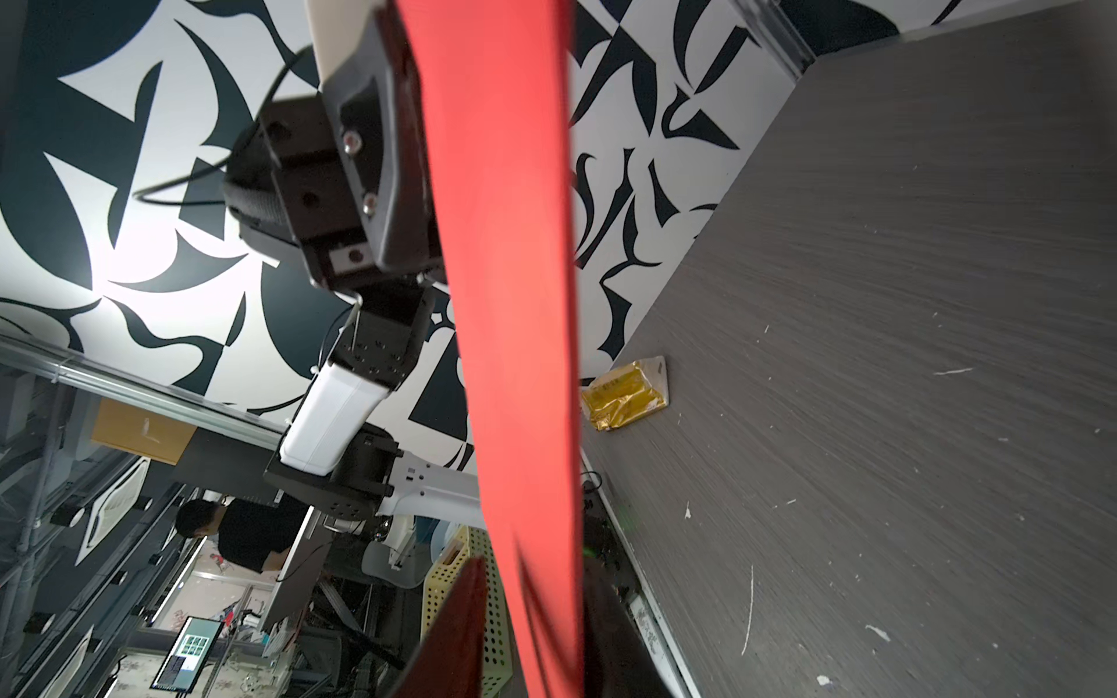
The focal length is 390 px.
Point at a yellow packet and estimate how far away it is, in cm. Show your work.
Location: (626, 394)
Edges: (617, 368), (639, 418)
Size in pixels = √((639 − 617)² + (418 − 368)²) = 55 px
Physical size ≈ 8.4 cm
Distance from the camera = focal length × physical size / size in pixels = 390 × 8.4 / 55 = 59.6 cm
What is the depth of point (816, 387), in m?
0.433
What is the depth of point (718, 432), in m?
0.520
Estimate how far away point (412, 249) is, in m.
0.152
